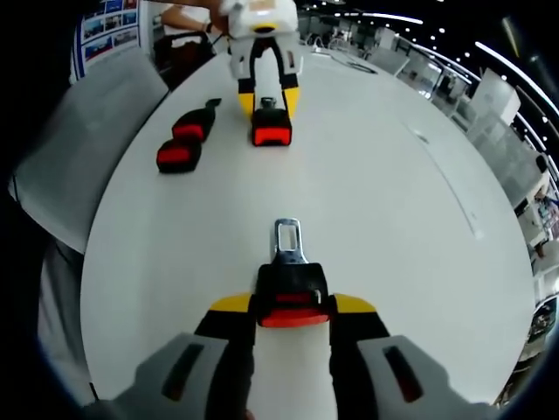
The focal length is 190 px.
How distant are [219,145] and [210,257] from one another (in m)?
0.15

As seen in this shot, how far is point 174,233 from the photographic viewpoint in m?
0.15

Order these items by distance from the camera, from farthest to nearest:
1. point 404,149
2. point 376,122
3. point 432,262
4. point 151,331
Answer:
1. point 376,122
2. point 404,149
3. point 432,262
4. point 151,331

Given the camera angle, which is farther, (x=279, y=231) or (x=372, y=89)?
(x=372, y=89)

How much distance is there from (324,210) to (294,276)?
0.273 ft

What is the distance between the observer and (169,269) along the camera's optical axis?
134 millimetres

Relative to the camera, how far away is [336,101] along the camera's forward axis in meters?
0.34

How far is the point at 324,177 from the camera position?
0.680 feet

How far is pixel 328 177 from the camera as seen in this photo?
0.685 ft

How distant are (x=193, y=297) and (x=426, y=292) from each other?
0.745 ft

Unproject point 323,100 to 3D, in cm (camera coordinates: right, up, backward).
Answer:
(8.0, 24.2, -33.5)

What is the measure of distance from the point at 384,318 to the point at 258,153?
227 millimetres

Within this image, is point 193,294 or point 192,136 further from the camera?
point 192,136

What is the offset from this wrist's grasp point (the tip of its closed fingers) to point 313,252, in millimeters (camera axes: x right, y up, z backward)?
(20, 28, -33)

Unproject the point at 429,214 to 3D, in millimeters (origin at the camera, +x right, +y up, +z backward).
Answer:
(197, -1, -199)

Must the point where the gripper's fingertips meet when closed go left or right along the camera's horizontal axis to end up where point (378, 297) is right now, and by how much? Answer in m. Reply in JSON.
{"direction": "right", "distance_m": 0.080}

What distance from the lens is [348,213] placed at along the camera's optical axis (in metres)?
0.18

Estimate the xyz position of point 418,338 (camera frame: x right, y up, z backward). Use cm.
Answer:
(13.2, -12.4, -11.6)

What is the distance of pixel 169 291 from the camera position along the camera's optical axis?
0.408 ft

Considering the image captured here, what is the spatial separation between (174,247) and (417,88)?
663.4 centimetres

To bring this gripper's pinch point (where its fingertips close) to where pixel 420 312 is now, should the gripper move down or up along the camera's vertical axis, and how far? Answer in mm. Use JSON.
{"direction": "down", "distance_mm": 39}

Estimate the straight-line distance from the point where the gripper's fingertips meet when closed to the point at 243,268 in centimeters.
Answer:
4.7

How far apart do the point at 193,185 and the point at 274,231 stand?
0.341ft

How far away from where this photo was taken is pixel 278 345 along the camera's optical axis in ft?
0.38

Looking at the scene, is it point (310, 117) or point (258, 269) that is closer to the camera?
point (258, 269)

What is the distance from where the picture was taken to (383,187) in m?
0.21

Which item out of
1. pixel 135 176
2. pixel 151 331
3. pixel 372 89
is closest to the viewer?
pixel 151 331
